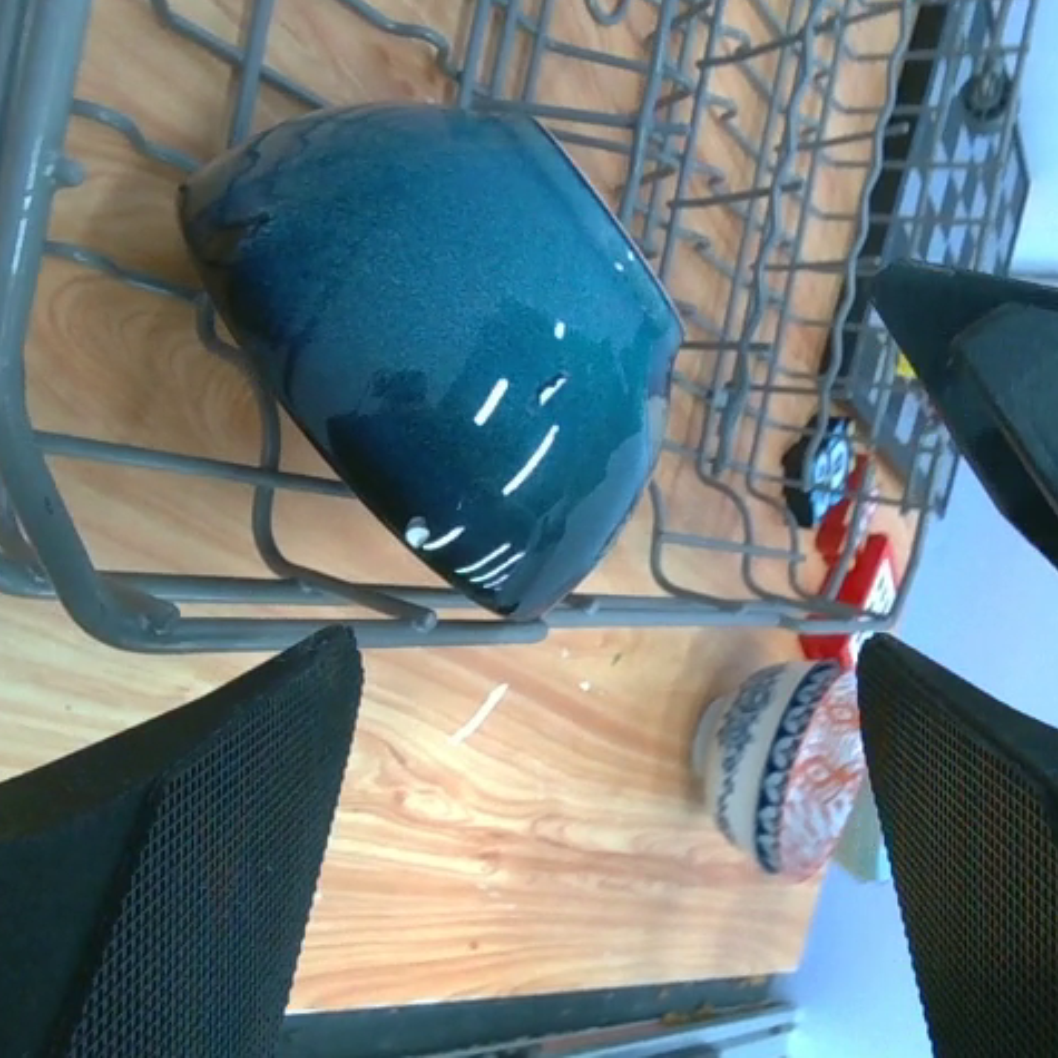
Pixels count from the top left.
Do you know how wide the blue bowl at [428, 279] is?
7.3 centimeters

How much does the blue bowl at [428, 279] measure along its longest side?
10.2 centimeters

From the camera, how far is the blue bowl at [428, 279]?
16.8 centimeters

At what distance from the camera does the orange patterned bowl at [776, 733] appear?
47.8 centimeters

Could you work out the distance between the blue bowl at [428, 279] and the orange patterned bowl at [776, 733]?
36.1 centimeters

